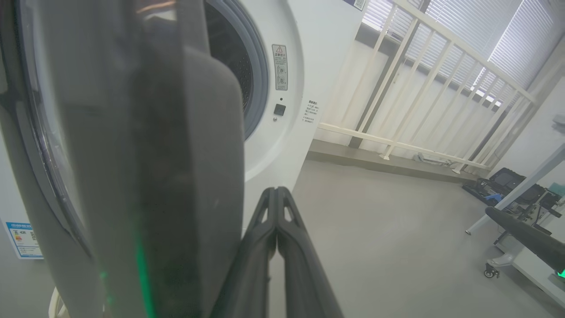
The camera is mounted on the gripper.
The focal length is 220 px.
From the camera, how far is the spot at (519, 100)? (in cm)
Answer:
The spot at (519, 100) has a depth from the camera of 163.6 cm.
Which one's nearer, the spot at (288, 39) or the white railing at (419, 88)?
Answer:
Comparing how far the spot at (288, 39) and the white railing at (419, 88) are from the camera, the nearer is the spot at (288, 39).
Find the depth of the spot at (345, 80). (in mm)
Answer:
The camera sees the spot at (345, 80) at a depth of 1352 mm.
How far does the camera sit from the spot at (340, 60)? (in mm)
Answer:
The spot at (340, 60) sits 408 mm from the camera.
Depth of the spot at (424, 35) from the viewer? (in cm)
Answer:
In this image, the depth of the spot at (424, 35) is roughly 123.2 cm.
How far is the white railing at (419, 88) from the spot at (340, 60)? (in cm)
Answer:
The spot at (340, 60) lies at a distance from the white railing at (419, 88) of about 131.6 cm.
